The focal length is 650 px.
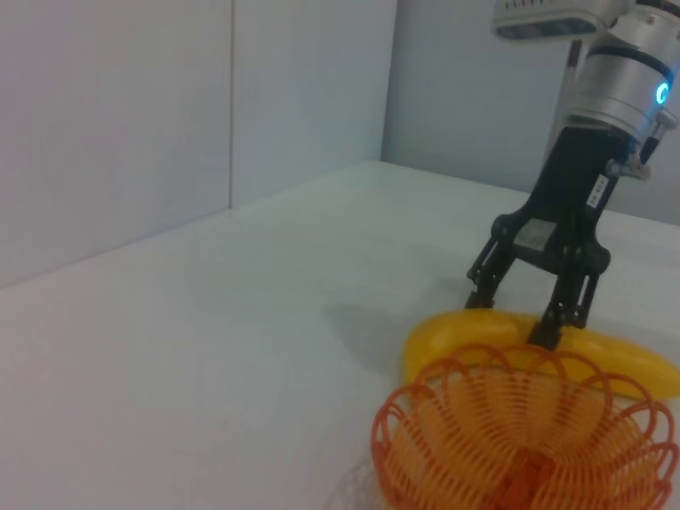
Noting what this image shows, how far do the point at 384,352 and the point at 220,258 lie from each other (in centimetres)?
21.6

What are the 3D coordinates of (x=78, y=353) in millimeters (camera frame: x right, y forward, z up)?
(-178, 456, -67)

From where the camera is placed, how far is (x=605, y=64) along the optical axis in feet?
1.44

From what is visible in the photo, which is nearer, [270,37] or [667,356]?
[667,356]

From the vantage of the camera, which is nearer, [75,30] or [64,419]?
[64,419]

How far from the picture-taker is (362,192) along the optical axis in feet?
2.88

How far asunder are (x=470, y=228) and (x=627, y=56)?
1.165 ft

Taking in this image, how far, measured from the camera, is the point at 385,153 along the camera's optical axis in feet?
3.56

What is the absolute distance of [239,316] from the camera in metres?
0.53

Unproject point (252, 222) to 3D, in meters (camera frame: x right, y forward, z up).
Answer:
(-0.091, 0.731, 0.040)

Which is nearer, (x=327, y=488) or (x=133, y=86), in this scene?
(x=327, y=488)

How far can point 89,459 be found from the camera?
35.9 cm

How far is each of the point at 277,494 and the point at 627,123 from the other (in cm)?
32.0

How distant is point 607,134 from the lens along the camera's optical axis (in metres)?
0.43

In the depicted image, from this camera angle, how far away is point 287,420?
1.327 feet

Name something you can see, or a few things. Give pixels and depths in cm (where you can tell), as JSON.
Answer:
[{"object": "basket", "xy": [521, 447]}, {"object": "banana", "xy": [446, 342], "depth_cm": 45.5}]

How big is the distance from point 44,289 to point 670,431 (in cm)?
47.9

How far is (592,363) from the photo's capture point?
1.466 feet
